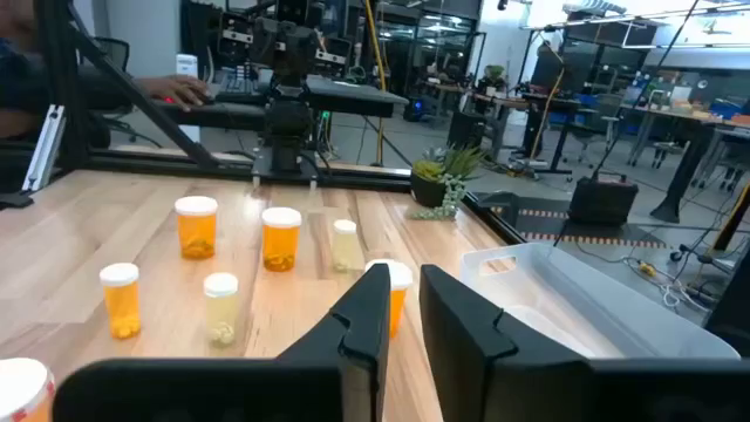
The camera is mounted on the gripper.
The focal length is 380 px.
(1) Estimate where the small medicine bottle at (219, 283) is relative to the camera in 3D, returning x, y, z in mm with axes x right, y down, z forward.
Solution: (-128, 57, 316)
